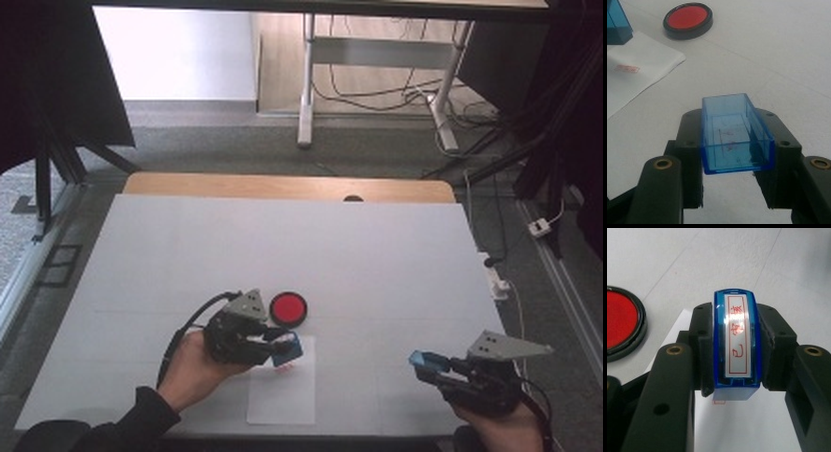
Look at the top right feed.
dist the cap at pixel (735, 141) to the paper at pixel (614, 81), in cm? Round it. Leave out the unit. 24
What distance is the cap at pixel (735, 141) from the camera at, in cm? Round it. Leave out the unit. 8
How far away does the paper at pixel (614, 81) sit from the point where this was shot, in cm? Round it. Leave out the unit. 27
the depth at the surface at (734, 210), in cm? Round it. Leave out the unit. 17
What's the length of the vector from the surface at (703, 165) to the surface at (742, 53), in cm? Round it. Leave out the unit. 21
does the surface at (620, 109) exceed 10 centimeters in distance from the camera Yep.
